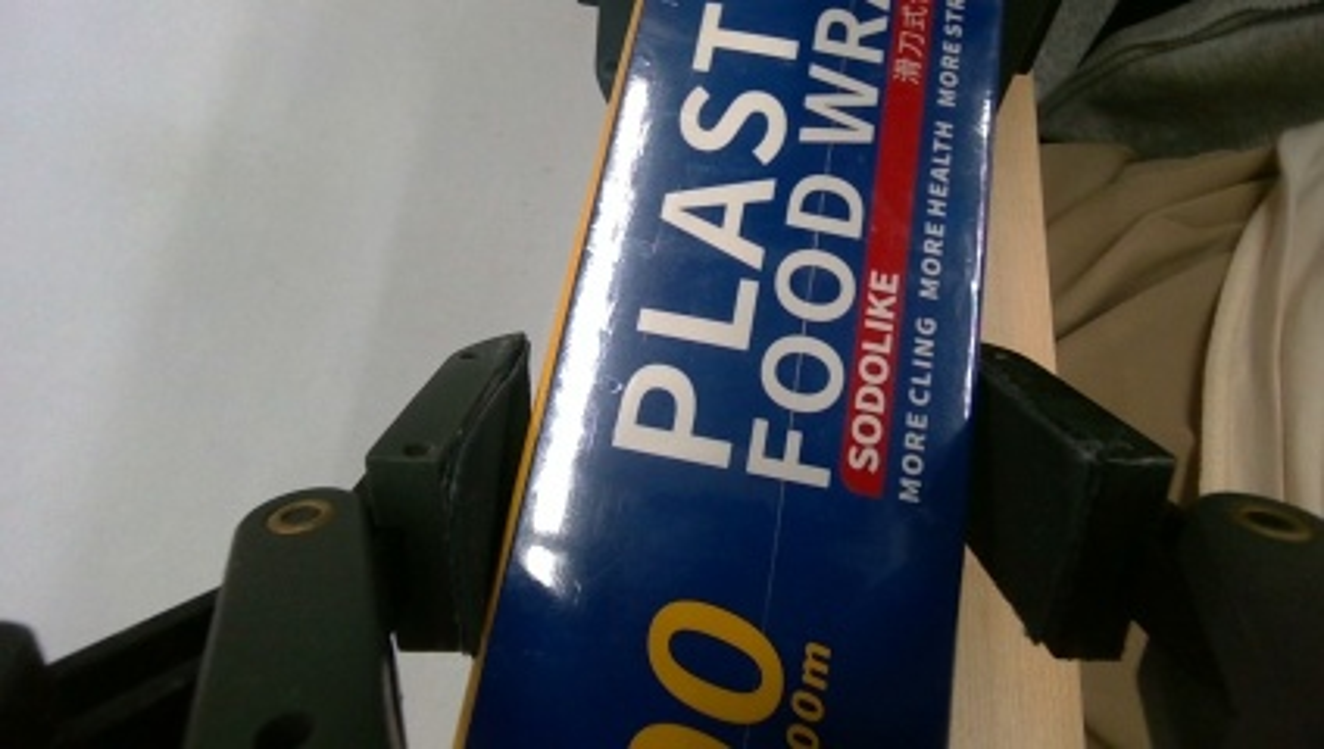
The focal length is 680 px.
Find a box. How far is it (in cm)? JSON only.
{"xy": [722, 616], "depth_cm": 7.4}
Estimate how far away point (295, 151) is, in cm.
20.2
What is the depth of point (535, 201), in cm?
20.4
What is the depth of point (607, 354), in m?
0.081
